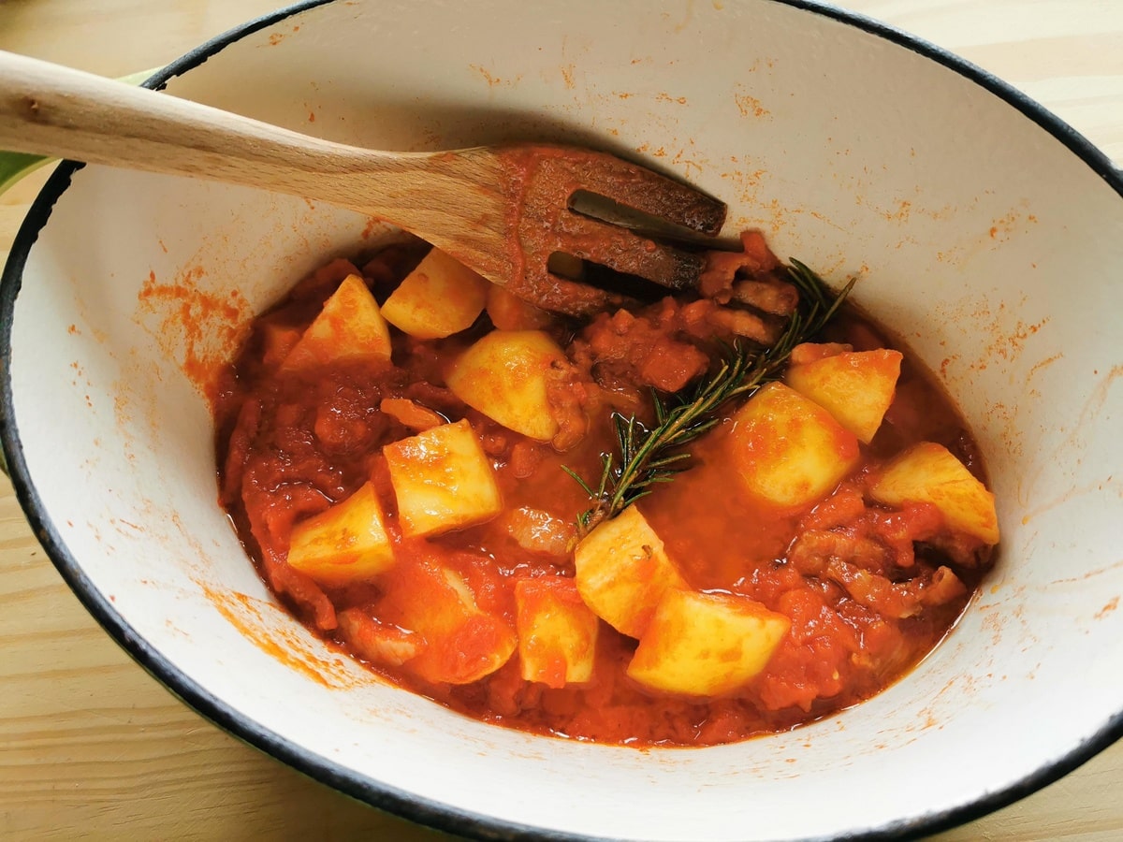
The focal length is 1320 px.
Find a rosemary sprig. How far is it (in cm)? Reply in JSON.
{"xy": [698, 408], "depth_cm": 34.8}
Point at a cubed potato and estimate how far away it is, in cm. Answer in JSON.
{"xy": [706, 644], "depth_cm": 31.7}
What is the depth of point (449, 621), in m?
0.328
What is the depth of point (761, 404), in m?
0.351
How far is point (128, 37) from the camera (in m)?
0.392
